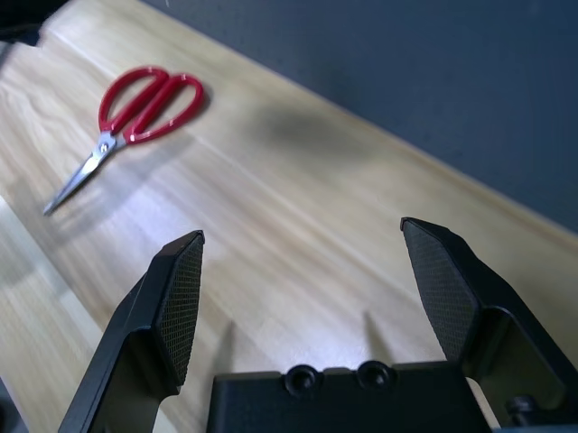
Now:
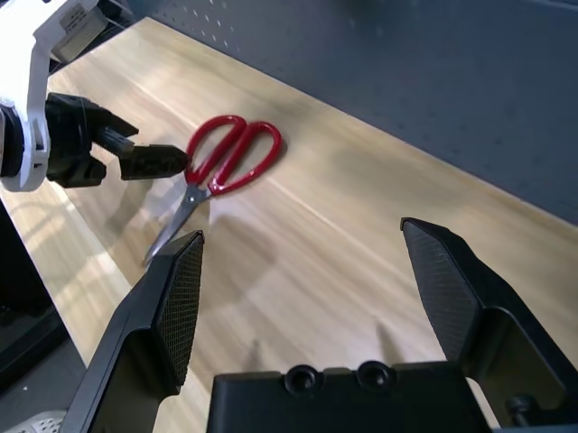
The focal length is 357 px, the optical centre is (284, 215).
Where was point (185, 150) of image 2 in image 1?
[102, 99]
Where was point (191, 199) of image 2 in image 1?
[104, 148]
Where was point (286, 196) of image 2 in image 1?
[205, 147]
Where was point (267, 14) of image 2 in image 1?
out of view
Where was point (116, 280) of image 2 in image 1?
[12, 228]
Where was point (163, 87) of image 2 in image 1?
[84, 37]
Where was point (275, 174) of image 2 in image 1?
[196, 126]
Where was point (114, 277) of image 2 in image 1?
[11, 225]
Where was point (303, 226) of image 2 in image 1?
[221, 177]
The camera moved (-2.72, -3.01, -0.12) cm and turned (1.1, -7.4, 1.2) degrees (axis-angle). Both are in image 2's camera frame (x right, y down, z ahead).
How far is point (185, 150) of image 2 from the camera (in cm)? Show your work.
Same point in image 1: (102, 99)
Lens distortion: small
With the camera's turn undone = (102, 99) rotated by (-1.1, 7.4, -1.2) degrees = (156, 116)
Shift in y = 116 - 150 = -34 px
Pixels from centre = 116 - 215 = -99 px
Depth = (focal length * move down - pixels from centre * move ahead) / shift = (357 * (-3.01) - (-99) * (-0.12)) / (-34) = (-1074.57 - 11.88) / (-34) = -1086.45 / (-34) = 32.0 cm
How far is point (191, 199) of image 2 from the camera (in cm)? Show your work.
Same point in image 1: (104, 148)
Lens distortion: small
With the camera's turn undone = (104, 148) rotated by (-1.1, 7.4, -1.2) degrees = (158, 162)
Shift in y = 162 - 199 = -37 px
Pixels from centre = 162 - 215 = -53 px
Depth = (focal length * move down - pixels from centre * move ahead) / shift = (357 * (-3.01) - (-53) * (-0.12)) / (-37) = (-1074.57 - 6.36) / (-37) = -1080.93 / (-37) = 29.2 cm
